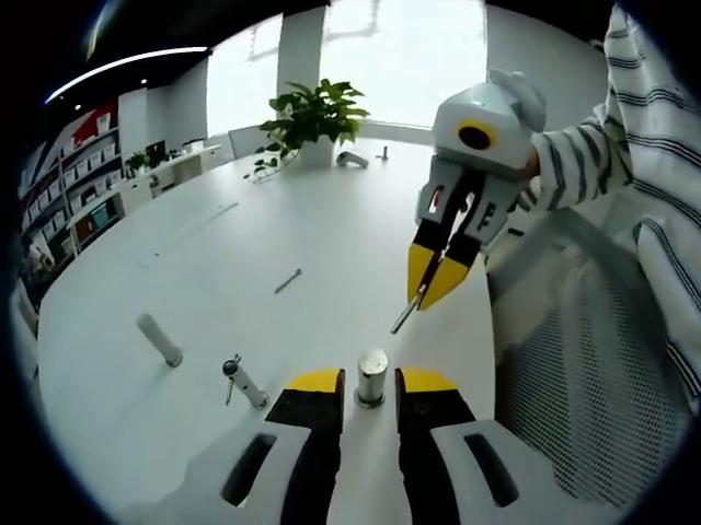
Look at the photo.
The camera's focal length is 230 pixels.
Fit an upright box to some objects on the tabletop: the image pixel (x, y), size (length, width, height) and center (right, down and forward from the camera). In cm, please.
1. metal cylinder with pin: [232, 370], [3.2, 1.3, 6.4], [-8.5, 9.9, 14.4] cm
2. silver metal cylinder: [372, 364], [2.0, 1.7, 6.6], [1.4, 9.0, 15.4] cm
3. white cylinder: [256, 397], [1.5, 0.6, 5.9], [-7.8, 9.9, 14.6] cm

